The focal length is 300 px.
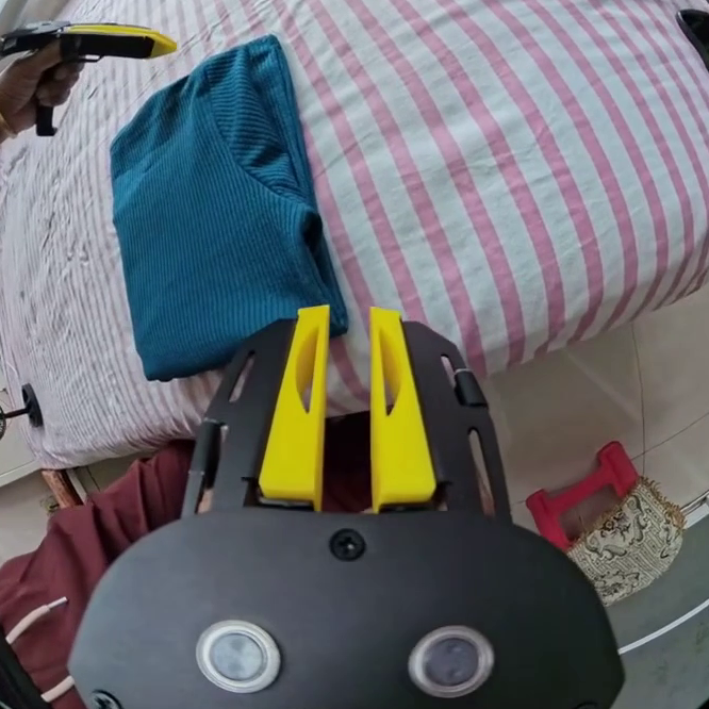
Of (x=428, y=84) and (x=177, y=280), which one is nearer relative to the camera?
(x=428, y=84)

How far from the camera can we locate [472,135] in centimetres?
16.3

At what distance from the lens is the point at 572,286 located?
172mm

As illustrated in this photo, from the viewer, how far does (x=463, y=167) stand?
0.172m

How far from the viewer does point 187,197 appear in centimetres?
22.1

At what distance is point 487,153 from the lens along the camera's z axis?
0.536 feet

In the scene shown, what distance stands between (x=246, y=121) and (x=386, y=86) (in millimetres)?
118

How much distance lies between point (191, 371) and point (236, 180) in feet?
0.580

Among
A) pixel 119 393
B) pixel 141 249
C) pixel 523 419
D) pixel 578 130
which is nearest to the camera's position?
pixel 578 130

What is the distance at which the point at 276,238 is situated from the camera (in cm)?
19.5

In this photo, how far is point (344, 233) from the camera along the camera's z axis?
0.214 meters

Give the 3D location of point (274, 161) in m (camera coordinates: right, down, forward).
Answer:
(-0.063, -0.147, 0.194)

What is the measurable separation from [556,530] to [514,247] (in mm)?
904

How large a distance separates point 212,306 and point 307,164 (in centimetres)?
14.0

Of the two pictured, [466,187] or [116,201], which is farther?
[116,201]

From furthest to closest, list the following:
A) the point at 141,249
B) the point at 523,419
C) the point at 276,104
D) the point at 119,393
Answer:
the point at 523,419, the point at 119,393, the point at 141,249, the point at 276,104

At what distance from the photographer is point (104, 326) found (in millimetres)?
374

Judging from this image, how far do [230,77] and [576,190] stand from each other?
29.9 cm

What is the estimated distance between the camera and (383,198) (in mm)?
197

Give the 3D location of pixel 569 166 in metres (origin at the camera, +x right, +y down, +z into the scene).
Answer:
(0.148, -0.121, 0.145)

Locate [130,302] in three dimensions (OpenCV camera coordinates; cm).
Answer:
(-24.8, -5.0, 27.1)

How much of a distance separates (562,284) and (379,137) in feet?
0.562

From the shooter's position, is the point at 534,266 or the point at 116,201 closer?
the point at 534,266
